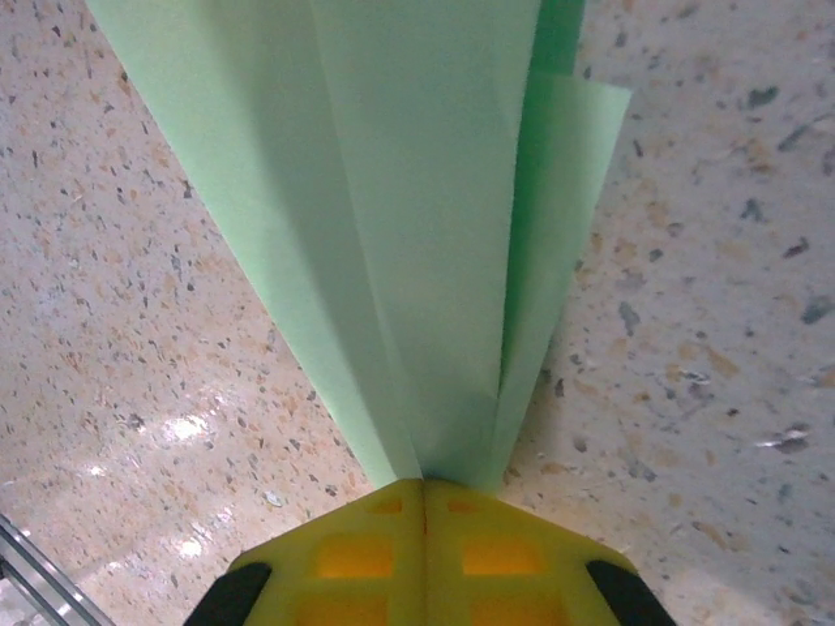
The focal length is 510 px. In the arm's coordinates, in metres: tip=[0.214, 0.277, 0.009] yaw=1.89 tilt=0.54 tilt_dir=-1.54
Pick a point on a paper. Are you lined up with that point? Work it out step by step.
Paper: at (418, 196)
Spot straight below the gripper: (431, 502)
Offset right in the picture ~ 0.002 m
Offset up in the picture ~ 0.055 m
Picture right, in the arm's axes = (cos(yaw), sin(yaw)) = (cos(1.89), sin(1.89)) = (-0.314, 0.949)
Picture up, in the arm's axes = (-sin(yaw), cos(yaw)) = (-0.949, -0.314)
Move = offset right * picture right + offset up * picture up = 0.002 * (-0.314, 0.949) + 0.055 * (-0.949, -0.314) = (-0.053, -0.015) m
New position = tip + move = (0.214, 0.277) + (-0.053, -0.015) = (0.161, 0.262) m
Distance to move = sqrt((-0.053)**2 + (-0.015)**2) = 0.055 m
Lined up (within 0.02 m)? 0.055 >= 0.02, so no
